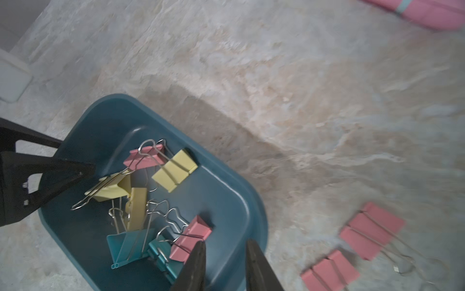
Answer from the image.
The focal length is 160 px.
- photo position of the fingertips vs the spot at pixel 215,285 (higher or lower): higher
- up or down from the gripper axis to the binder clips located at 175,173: down
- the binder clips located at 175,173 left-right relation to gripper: left
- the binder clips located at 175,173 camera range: 21.4 centimeters
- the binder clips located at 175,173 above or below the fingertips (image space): above
